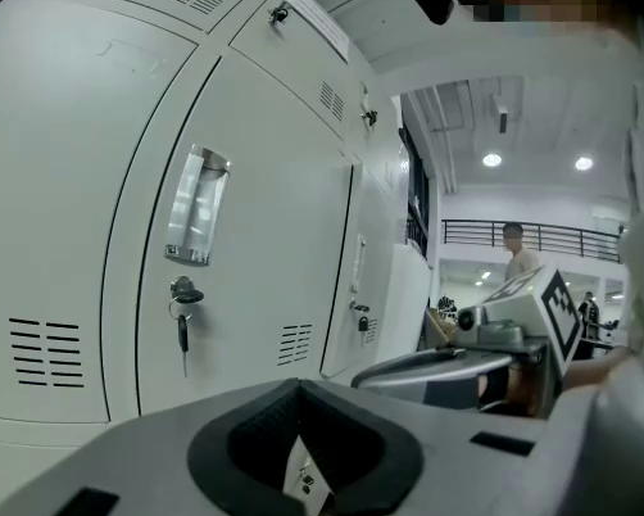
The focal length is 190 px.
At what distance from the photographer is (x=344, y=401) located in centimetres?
7.6

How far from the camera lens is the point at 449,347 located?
0.509ft

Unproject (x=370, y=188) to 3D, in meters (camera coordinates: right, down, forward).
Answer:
(0.115, -0.167, 0.457)

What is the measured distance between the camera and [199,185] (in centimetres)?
15.7

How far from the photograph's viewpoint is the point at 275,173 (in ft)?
0.769

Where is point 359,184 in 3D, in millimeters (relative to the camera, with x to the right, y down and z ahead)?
(83, -160, 416)

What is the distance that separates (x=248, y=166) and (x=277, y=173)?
0.142 feet

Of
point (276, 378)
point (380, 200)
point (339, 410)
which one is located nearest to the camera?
point (339, 410)

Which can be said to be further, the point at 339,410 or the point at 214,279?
the point at 214,279

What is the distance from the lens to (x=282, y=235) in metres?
0.246

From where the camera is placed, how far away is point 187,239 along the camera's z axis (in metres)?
0.151

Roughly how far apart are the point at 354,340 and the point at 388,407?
0.370 metres

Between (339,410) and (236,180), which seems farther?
(236,180)

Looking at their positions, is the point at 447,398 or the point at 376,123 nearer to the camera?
the point at 447,398

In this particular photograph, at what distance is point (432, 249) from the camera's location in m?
5.880

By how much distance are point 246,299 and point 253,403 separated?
0.152 m

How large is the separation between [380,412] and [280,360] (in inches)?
8.76

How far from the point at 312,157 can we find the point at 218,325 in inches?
10.70

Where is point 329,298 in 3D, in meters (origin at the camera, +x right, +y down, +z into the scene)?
(0.013, 0.071, 0.338)

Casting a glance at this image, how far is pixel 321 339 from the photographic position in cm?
32.7

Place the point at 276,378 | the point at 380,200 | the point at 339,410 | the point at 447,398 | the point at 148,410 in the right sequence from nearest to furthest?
1. the point at 339,410
2. the point at 447,398
3. the point at 148,410
4. the point at 276,378
5. the point at 380,200

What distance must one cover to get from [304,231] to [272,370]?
20.5 centimetres

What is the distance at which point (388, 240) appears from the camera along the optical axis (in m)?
0.554
